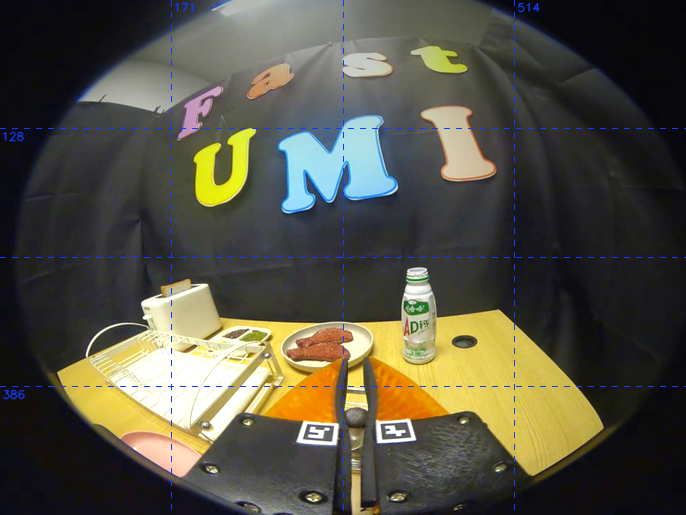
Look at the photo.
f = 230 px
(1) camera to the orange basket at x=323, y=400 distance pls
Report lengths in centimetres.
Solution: 8.7
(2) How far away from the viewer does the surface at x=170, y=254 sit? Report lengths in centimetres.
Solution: 77.1
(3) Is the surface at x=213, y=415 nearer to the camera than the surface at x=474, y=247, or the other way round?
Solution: surface at x=213, y=415
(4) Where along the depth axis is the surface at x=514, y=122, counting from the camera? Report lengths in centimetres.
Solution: 45.1
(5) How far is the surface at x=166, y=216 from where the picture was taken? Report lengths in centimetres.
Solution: 76.8
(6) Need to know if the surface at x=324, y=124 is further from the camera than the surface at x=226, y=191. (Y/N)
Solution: N
